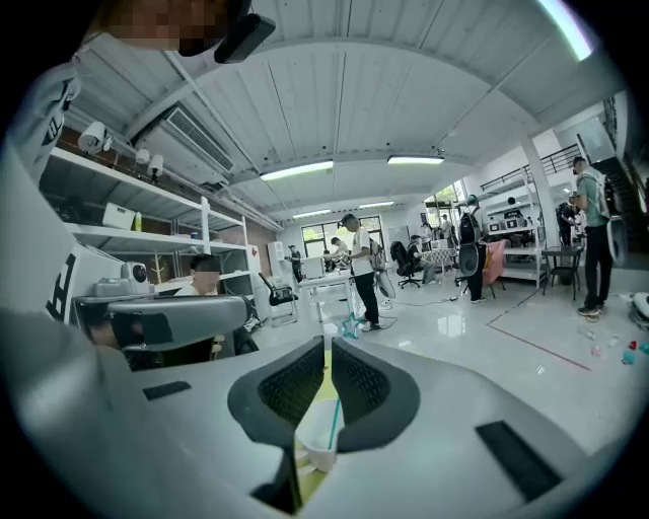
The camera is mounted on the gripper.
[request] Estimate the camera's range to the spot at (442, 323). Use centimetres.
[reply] 171 cm.
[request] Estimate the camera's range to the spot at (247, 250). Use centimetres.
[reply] 266 cm.
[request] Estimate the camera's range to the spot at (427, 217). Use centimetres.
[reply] 469 cm.
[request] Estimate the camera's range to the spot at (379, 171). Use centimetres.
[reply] 325 cm.
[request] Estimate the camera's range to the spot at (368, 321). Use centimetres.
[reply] 204 cm.
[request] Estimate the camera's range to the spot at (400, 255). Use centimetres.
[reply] 365 cm.
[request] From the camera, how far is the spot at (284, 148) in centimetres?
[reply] 219 cm.
